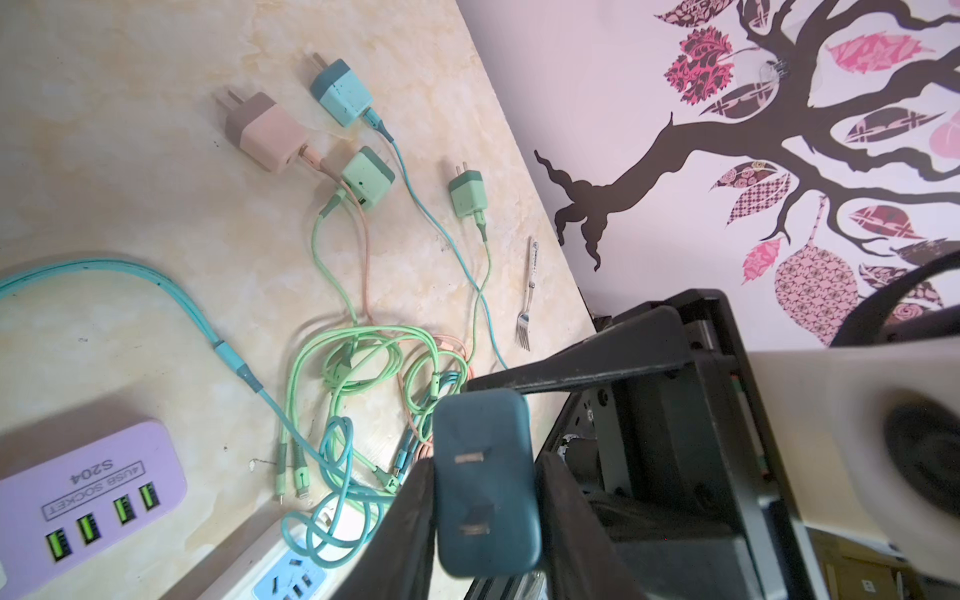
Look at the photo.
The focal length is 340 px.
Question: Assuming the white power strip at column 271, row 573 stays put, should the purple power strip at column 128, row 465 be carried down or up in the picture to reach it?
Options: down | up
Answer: down

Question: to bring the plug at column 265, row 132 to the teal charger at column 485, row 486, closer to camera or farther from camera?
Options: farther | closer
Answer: closer

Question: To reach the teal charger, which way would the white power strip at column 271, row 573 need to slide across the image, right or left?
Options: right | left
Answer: right

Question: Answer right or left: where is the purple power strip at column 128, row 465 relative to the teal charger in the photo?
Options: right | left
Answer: left

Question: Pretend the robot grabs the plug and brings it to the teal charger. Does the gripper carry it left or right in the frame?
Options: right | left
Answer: right

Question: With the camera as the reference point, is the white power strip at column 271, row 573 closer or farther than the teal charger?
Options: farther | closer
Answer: farther

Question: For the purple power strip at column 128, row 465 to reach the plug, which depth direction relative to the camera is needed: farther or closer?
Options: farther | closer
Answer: farther

